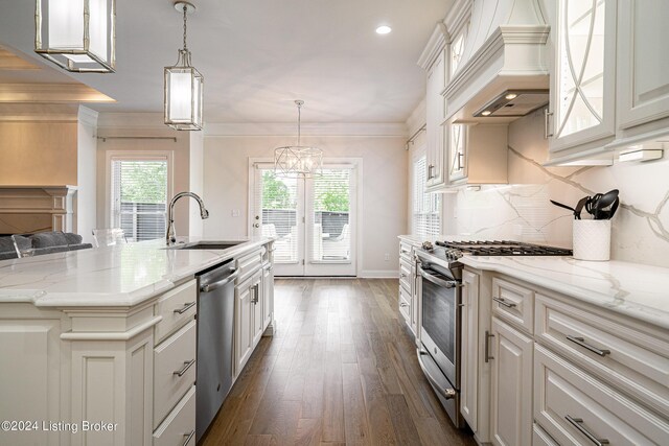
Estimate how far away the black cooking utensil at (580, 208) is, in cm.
178.5
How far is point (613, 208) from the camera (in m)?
1.67
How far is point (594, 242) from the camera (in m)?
1.65
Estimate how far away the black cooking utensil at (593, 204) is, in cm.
174.9
